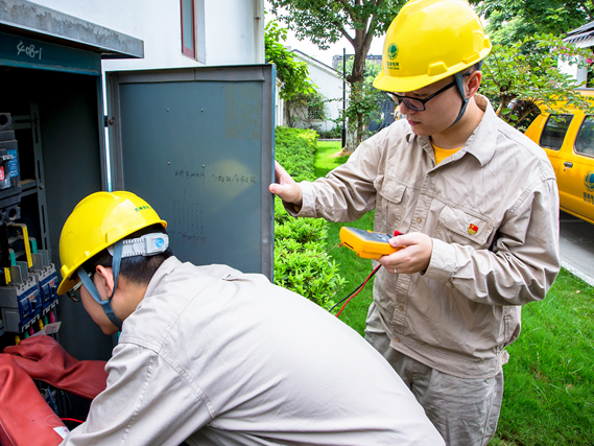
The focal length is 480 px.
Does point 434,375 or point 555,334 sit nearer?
point 434,375

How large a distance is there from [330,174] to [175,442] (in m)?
1.60

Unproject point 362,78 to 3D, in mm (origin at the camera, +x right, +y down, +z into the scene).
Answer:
(1991, -4421, 15121)

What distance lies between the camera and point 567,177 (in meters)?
7.21

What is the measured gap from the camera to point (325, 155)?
58.3 feet

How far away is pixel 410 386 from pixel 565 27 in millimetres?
23722

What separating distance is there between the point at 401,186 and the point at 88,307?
148 cm

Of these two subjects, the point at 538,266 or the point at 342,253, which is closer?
the point at 538,266

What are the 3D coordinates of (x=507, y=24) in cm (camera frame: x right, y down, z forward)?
(1027, -972, 2472)

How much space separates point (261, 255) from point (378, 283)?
0.60 meters

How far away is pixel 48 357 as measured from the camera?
6.49ft

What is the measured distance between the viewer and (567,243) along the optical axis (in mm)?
7582

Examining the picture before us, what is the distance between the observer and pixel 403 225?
7.63 ft

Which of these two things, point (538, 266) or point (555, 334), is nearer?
point (538, 266)

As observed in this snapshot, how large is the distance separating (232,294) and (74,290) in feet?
2.77

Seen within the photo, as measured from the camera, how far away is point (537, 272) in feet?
6.39

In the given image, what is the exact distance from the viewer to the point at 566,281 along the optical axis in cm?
595

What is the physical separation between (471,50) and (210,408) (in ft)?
5.41

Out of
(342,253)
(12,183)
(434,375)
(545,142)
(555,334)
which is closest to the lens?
(12,183)

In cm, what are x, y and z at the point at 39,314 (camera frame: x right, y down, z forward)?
(-120, 43, 216)

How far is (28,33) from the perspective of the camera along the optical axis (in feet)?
5.16

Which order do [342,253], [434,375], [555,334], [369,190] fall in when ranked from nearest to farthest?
[434,375]
[369,190]
[555,334]
[342,253]

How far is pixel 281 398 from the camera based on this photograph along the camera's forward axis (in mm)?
1422
